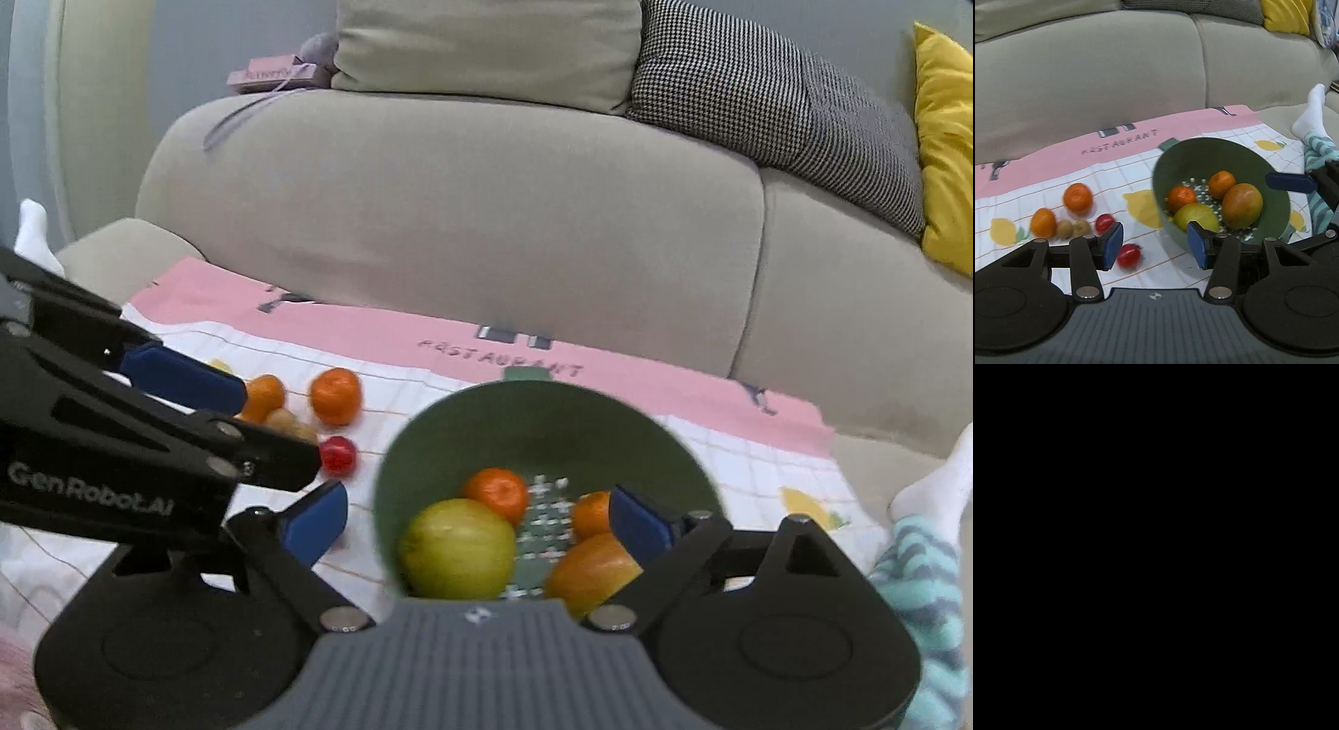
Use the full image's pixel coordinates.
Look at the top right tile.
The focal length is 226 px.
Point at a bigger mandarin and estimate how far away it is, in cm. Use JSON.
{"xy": [1077, 198], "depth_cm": 31.0}
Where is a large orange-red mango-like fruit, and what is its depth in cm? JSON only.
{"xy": [1243, 206], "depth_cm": 30.1}
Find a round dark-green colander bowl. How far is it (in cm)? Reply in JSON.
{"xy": [1217, 156], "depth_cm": 36.2}
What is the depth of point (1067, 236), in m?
0.295
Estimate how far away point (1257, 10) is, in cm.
55.6
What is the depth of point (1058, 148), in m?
0.450
